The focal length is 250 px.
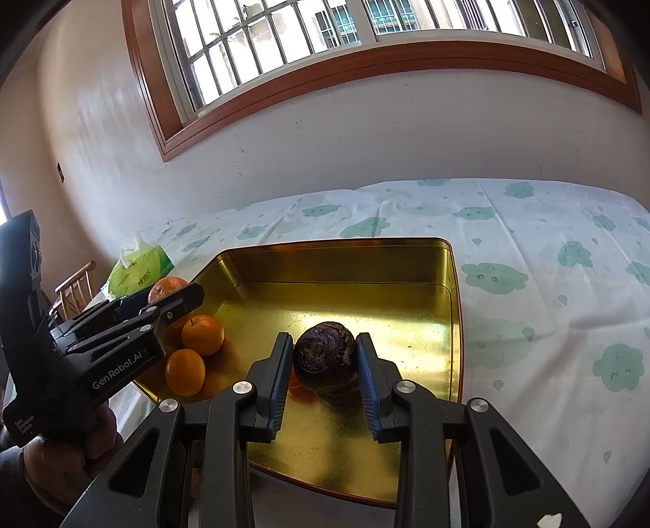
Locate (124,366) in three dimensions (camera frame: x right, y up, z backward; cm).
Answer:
(-9.6, -4.3, -8.6)

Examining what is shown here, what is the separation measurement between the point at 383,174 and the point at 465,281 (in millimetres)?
413

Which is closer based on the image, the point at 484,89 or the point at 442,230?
the point at 442,230

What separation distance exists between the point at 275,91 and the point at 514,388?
2.198 feet

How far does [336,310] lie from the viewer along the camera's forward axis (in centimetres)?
21.6

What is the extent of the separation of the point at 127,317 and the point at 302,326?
0.496 feet

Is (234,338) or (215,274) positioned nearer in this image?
(234,338)

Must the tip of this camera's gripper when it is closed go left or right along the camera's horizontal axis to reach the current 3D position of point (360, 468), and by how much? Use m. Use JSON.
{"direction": "right", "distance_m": 0.020}

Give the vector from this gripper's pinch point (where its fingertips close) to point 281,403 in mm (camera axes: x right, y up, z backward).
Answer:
(-16, -9, 48)

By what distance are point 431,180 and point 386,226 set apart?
169 mm

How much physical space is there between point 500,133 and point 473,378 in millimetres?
516

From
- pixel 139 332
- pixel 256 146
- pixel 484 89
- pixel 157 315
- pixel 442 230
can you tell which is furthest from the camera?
pixel 256 146

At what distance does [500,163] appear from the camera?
0.405m

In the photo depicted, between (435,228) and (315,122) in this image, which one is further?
(315,122)

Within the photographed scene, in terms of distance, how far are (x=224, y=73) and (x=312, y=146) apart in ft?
1.878

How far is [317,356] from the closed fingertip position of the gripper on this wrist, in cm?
2.2

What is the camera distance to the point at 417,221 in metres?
0.301

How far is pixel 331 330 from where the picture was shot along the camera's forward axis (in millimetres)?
115

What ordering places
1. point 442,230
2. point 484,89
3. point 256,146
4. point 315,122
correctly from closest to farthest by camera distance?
1. point 442,230
2. point 484,89
3. point 315,122
4. point 256,146

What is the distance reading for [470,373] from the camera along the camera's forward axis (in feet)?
0.441

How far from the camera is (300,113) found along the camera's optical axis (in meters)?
0.501

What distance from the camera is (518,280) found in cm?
17.7

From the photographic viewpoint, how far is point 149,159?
736 mm

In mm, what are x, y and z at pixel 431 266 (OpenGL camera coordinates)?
(89, 8, -194)

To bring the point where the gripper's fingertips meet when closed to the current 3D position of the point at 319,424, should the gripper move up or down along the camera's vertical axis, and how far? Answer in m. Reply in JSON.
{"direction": "down", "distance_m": 0.057}

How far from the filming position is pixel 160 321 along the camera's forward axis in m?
0.128

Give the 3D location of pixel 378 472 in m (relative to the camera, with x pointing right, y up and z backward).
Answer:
(0.030, -0.109, -0.105)
